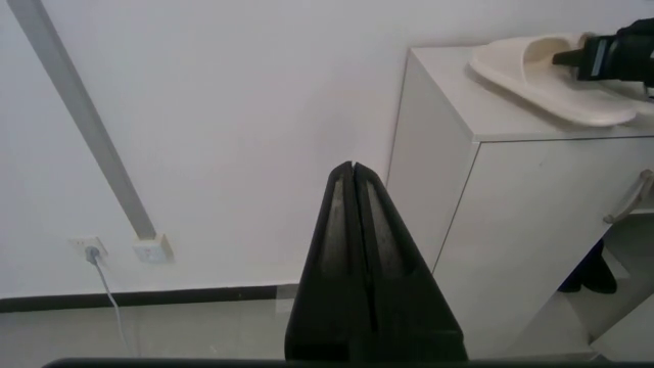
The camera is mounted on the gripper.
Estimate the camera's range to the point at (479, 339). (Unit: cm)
I'd estimate 71.2 cm.

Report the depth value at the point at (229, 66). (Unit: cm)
Maybe 55.8 cm.

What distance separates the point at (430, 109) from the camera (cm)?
Around 47.0 cm.

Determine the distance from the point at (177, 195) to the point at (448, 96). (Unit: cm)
Best guess: 59.8 cm.

